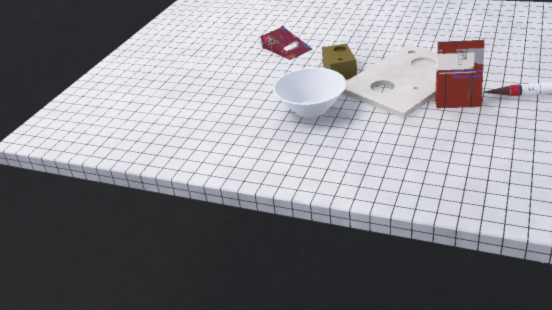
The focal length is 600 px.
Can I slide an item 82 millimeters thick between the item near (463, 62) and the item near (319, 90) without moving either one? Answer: yep
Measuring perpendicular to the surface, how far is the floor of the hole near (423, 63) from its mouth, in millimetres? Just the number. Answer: 5
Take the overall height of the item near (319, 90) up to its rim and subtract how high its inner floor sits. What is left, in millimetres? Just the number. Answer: 42
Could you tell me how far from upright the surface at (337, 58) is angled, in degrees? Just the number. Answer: 87
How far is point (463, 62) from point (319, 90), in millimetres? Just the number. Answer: 223
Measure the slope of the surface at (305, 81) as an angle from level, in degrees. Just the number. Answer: 54
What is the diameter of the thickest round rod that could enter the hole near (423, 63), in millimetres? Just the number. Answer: 42
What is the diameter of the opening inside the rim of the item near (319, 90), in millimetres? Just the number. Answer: 107
